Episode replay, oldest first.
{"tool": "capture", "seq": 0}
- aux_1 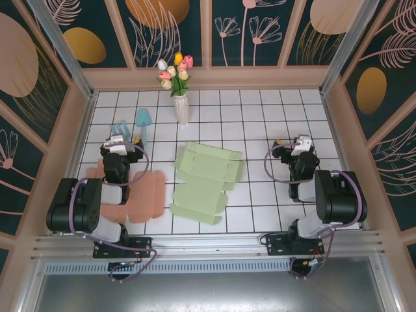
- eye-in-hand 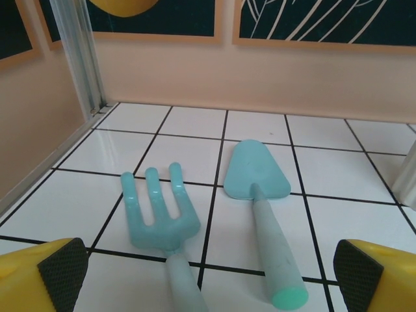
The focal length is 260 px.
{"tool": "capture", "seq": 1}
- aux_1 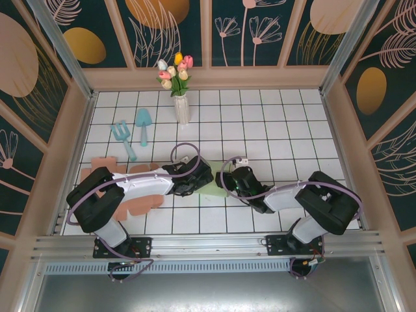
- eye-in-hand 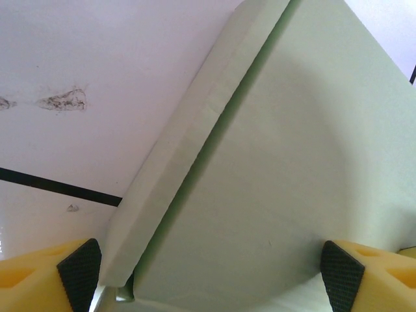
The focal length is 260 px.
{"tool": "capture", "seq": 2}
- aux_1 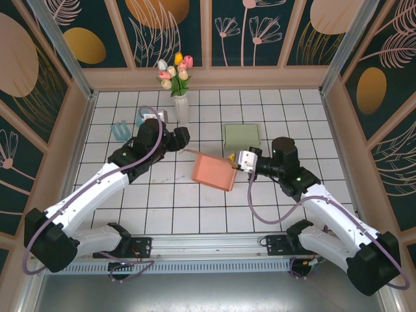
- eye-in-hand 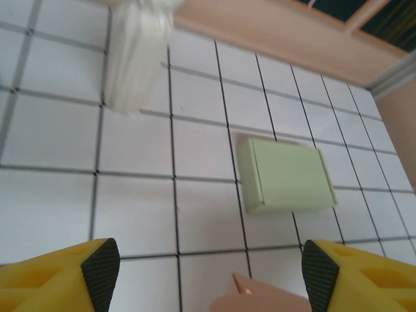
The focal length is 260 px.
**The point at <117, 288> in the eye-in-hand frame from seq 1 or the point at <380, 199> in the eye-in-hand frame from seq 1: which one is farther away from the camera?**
The point at <380, 199> in the eye-in-hand frame from seq 1

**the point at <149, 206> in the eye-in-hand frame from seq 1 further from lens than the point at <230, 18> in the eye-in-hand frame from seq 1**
No

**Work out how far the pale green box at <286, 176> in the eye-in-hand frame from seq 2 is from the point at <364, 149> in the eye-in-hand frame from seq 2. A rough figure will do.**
Roughly 32cm

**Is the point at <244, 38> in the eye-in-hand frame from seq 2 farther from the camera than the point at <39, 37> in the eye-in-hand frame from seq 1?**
Yes

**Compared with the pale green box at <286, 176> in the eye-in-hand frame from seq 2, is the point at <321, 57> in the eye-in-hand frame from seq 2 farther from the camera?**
Yes

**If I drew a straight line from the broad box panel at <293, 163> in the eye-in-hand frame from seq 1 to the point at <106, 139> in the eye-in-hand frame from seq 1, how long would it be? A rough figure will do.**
Roughly 7cm

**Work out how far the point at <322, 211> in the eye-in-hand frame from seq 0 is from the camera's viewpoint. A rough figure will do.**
Roughly 27cm

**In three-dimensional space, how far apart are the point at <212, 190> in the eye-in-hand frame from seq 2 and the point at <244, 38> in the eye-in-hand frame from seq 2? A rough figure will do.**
Roughly 36cm

